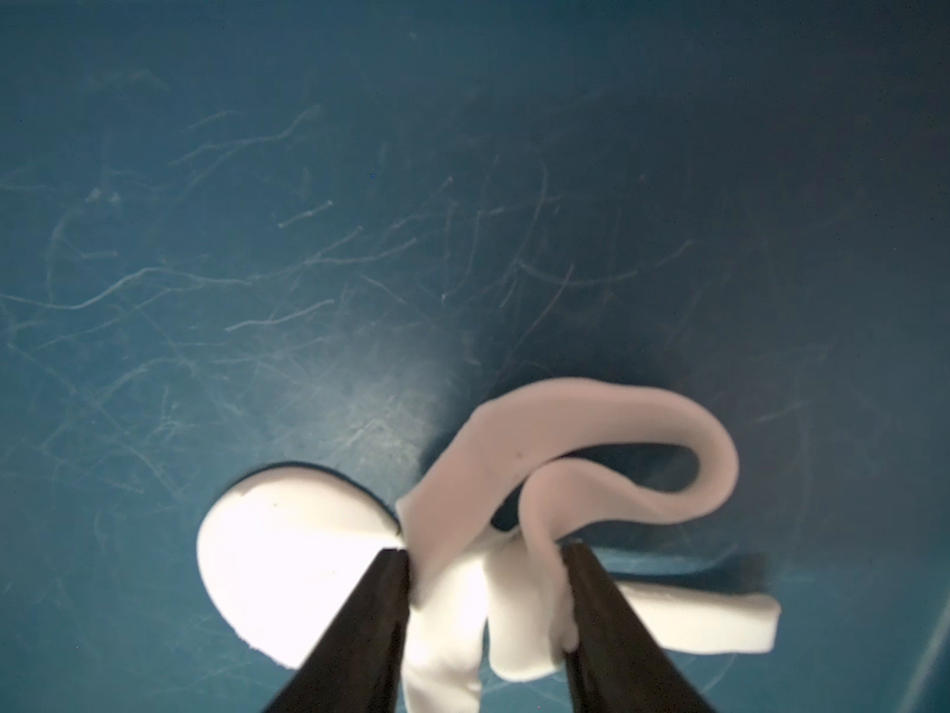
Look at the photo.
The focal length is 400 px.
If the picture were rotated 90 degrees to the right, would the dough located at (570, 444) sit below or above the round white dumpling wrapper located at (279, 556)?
below
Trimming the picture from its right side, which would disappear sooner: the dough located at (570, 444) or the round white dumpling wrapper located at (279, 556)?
the dough
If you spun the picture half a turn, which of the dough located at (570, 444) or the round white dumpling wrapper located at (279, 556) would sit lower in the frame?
the dough
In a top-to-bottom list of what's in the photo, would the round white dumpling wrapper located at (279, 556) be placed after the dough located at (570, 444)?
yes
